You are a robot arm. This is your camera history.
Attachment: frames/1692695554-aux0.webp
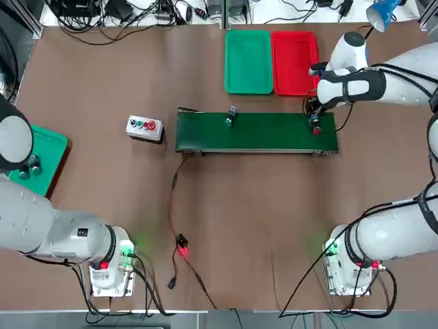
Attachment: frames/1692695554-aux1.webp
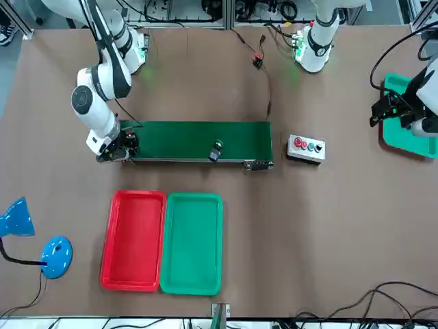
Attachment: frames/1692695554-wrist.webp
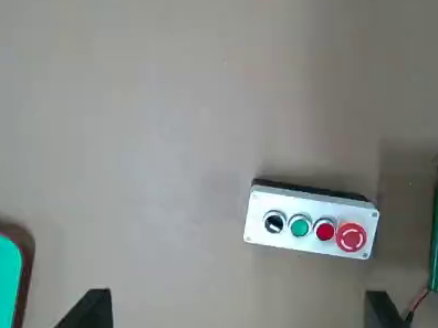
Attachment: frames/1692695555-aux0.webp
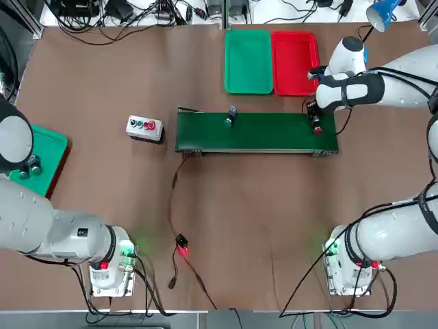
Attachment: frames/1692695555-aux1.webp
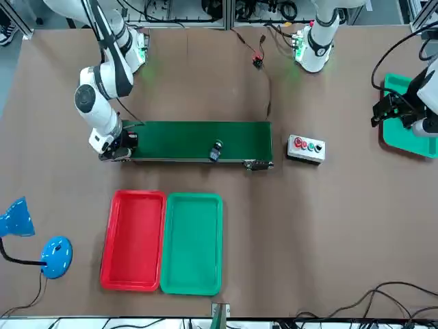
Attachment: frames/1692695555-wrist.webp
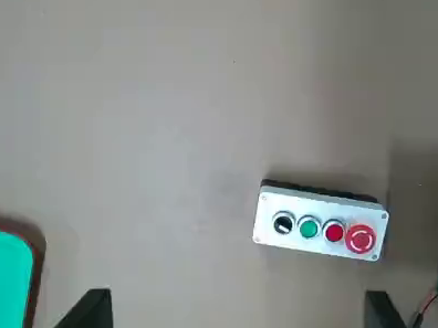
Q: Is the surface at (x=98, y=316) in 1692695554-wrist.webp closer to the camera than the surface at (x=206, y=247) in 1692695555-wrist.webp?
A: yes
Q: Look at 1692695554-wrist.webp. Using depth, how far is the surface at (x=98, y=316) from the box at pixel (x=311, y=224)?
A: 43.8 centimetres
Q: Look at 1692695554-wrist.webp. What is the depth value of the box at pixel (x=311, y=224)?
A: 54.4 centimetres
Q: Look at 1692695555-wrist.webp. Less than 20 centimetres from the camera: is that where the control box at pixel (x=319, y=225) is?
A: no
